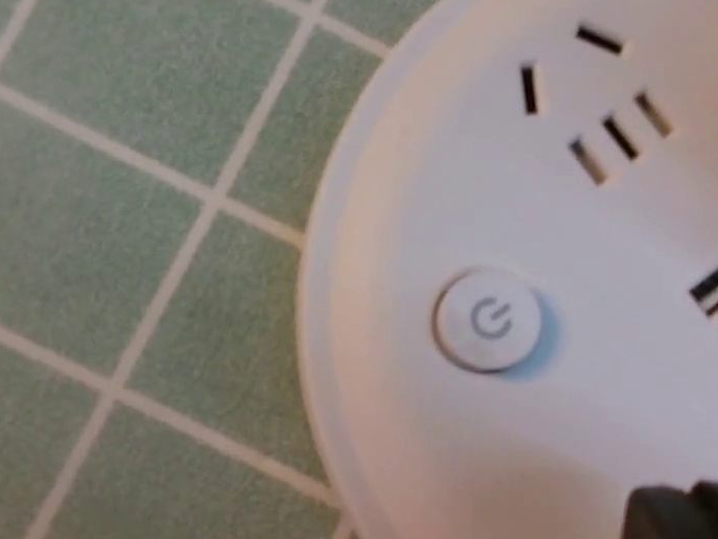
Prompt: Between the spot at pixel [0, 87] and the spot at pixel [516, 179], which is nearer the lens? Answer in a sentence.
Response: Of the two, the spot at pixel [516, 179] and the spot at pixel [0, 87], the one nearest the camera is the spot at pixel [516, 179].

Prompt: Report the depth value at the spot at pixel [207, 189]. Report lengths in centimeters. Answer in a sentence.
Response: In camera coordinates, the spot at pixel [207, 189] has a depth of 17.0 centimeters.

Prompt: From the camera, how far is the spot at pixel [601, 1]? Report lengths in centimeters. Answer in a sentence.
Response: Measured from the camera, the spot at pixel [601, 1] is 14.8 centimeters away.

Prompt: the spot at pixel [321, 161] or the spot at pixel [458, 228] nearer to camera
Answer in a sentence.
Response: Of the spot at pixel [321, 161] and the spot at pixel [458, 228], the lower depth value goes to the spot at pixel [458, 228].

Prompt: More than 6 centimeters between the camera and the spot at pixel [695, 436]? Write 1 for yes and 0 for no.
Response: 1

